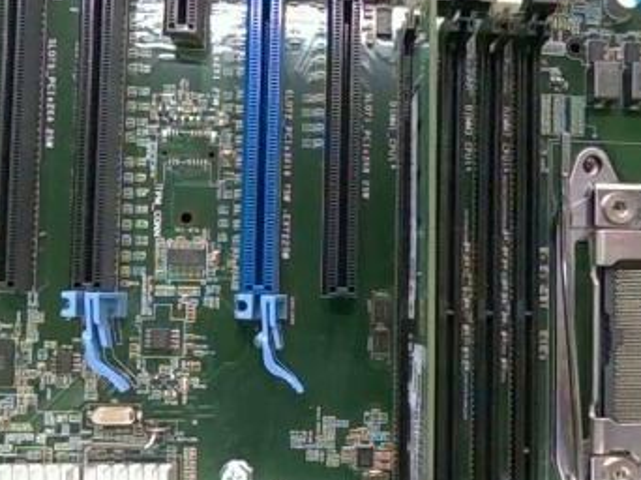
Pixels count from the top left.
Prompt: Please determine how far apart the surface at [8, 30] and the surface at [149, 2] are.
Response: 3.5 centimeters

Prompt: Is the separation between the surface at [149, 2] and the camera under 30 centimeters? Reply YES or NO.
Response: YES

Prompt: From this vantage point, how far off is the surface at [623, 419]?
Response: 18.6 centimeters

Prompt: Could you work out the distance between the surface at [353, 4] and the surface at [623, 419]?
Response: 13.0 centimeters

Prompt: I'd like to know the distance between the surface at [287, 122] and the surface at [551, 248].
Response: 7.7 centimeters

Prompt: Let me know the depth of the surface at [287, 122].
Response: 19.8 centimeters

